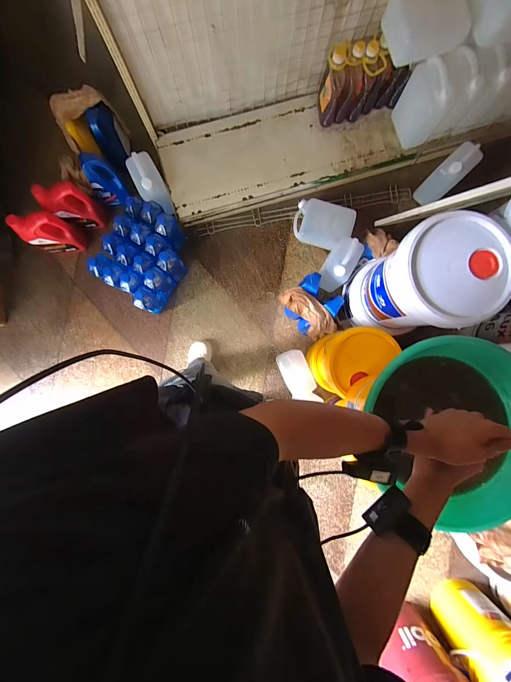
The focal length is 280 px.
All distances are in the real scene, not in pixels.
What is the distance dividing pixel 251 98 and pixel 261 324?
3.562 ft

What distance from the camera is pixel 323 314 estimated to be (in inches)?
47.62

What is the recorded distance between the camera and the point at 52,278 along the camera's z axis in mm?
1607

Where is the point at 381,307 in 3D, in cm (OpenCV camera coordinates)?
(44.0, -11.7, 99.2)

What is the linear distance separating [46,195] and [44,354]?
0.79 m

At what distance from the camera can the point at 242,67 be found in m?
1.20

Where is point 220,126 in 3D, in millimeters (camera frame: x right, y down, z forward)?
(-173, -1068, 1413)

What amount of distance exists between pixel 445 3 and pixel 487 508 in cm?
170.1

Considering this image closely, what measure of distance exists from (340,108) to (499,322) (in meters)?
1.16

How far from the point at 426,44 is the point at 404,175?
0.50 m

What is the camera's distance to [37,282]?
5.244 ft

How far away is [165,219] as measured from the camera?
1305 millimetres

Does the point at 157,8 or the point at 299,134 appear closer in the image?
the point at 157,8

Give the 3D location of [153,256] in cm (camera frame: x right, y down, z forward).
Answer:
(-47.6, -39.1, 131.8)

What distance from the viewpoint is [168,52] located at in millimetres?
1061

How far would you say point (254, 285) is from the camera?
60.72 inches

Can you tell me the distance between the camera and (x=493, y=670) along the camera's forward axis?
3.734ft

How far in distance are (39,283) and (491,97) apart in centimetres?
236.2

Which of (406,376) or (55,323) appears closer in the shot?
(406,376)

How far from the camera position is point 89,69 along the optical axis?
1451mm

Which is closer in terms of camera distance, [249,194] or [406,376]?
[406,376]

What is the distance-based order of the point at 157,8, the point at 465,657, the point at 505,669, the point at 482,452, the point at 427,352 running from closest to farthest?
the point at 482,452, the point at 427,352, the point at 157,8, the point at 505,669, the point at 465,657

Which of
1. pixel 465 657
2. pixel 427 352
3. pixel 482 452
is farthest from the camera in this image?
pixel 465 657
